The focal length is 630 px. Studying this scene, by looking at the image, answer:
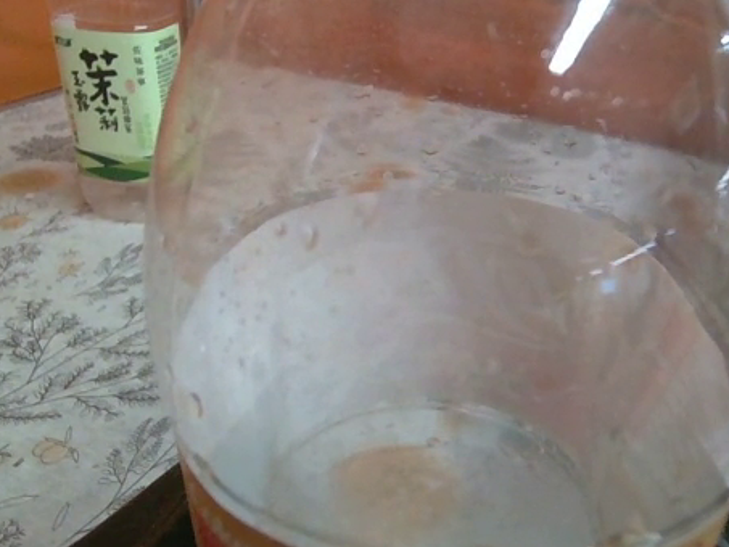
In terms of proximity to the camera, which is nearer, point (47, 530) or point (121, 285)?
point (47, 530)

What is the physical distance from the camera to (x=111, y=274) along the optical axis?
35.5cm

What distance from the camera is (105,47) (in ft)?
1.119

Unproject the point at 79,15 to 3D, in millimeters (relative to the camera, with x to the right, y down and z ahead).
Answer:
(-149, -136, 336)

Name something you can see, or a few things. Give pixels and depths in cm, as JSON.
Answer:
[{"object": "held bottle", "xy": [115, 45], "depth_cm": 34.1}]

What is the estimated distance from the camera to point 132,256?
0.372m

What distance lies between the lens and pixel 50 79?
2.094 feet

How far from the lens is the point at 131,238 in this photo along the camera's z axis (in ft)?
1.269

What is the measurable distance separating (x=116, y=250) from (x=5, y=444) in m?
0.143

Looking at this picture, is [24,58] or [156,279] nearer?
[156,279]

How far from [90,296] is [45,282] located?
1.16 inches

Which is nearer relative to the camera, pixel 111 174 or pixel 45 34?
pixel 111 174

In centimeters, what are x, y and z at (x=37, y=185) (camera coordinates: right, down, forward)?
(-21.8, -5.9, 43.7)

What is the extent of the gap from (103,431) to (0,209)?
21.5 cm

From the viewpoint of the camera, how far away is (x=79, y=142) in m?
0.375

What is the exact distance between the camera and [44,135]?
50.8 cm

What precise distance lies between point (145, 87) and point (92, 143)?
0.158 feet

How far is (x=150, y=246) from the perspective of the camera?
1.189 ft
